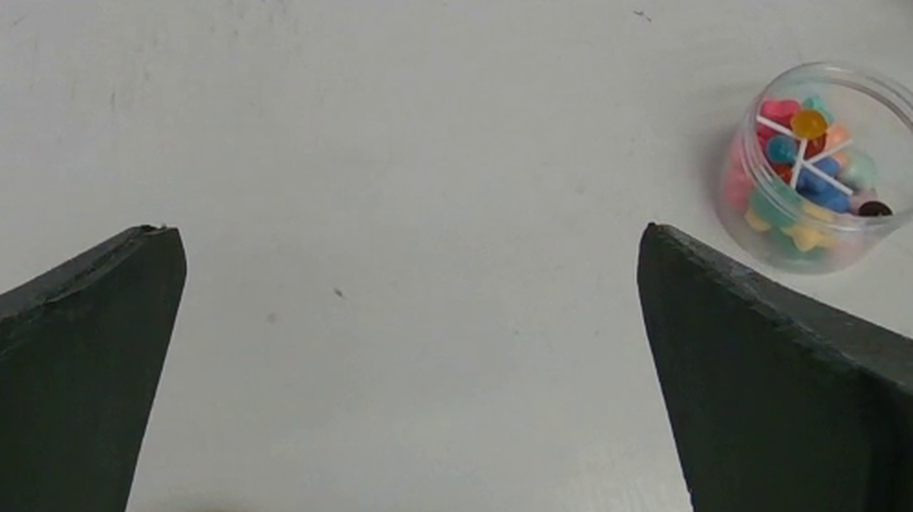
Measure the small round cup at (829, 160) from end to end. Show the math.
Real size ≈ 10.1 cm
Opposite edges: (745, 246), (902, 88)
Apparent size = √((902 − 745)² + (246 − 88)²) = 223 px
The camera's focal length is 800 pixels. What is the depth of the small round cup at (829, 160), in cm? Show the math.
Depth = focal length × real size ÷ apparent size = 800 × 10.1 ÷ 223 = 36.2 cm
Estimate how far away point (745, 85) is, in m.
0.435
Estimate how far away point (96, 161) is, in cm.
45.7
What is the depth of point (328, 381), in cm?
38.1
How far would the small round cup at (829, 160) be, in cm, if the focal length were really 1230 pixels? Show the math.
Depth = focal length × real size ÷ apparent size = 1230 × 10.1 ÷ 223 = 55.7 cm
